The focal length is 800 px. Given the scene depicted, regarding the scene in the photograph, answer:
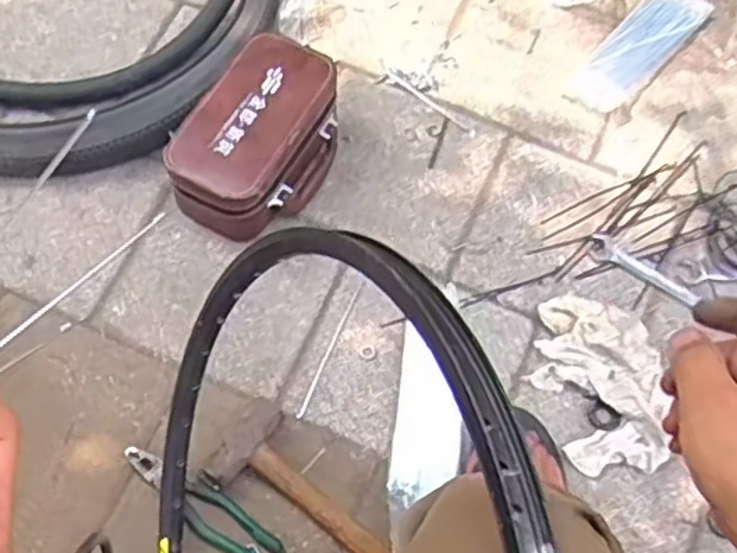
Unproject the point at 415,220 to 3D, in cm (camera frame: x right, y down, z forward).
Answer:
(5.7, -6.8, 103.2)

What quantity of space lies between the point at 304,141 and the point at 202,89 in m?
0.154

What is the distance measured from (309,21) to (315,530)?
0.686 m

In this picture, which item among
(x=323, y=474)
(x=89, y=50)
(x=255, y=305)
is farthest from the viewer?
(x=89, y=50)

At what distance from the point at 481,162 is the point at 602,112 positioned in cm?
18.0

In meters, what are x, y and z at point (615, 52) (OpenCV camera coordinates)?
(0.321, -0.292, 1.131)

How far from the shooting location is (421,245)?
1023 mm

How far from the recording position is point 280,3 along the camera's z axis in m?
1.098

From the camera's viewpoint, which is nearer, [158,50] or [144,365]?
[144,365]

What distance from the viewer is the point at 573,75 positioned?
44.04 inches

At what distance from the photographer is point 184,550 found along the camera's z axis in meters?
0.826

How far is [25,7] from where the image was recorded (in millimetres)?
1096

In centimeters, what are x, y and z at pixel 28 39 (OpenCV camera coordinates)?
(-46.0, -31.8, 107.7)

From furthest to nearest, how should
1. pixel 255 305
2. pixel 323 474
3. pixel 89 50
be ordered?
pixel 89 50
pixel 255 305
pixel 323 474

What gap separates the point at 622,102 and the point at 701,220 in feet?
0.617

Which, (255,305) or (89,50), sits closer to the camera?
(255,305)

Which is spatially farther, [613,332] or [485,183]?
[485,183]

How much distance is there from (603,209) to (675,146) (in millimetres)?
128

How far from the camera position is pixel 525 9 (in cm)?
116.4

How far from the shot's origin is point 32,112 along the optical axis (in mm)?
1023

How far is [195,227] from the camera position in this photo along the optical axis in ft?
3.280

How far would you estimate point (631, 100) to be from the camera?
1.118 m

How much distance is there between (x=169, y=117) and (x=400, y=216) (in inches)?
12.29
